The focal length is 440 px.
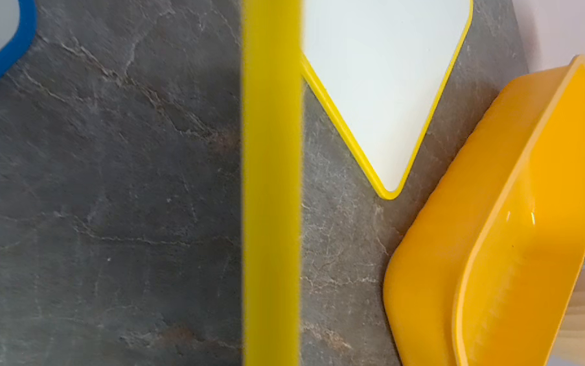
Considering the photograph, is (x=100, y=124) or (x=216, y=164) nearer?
(x=100, y=124)

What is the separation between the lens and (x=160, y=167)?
0.207 m

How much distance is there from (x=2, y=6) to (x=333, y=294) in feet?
0.793

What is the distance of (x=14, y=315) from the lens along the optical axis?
0.515ft

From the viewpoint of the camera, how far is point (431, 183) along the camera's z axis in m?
0.413

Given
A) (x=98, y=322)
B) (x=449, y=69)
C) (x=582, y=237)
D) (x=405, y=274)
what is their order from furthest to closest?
1. (x=582, y=237)
2. (x=449, y=69)
3. (x=405, y=274)
4. (x=98, y=322)

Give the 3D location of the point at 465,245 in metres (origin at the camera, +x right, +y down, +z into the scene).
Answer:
(0.118, 0.043, 0.310)

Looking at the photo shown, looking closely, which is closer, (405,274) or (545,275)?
(405,274)

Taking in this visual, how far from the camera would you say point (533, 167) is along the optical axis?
0.560m

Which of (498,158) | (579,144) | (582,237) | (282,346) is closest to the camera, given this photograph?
(282,346)

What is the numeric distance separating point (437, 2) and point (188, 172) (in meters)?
0.276

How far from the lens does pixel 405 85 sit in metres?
0.364

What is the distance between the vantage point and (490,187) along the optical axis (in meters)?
0.349

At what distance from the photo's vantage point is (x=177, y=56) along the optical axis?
21.4 centimetres

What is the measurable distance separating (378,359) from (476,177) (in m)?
0.160

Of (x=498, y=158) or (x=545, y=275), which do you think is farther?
(x=545, y=275)

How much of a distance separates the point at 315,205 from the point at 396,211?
0.105m

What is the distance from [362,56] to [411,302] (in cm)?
16.7

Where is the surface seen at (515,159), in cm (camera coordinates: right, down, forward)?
(17.0, -1.3, 36.1)

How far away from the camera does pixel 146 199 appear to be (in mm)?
201

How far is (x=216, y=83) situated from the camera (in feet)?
0.758

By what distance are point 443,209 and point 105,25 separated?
0.908ft

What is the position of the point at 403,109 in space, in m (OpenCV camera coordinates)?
(0.084, -0.050, 0.363)
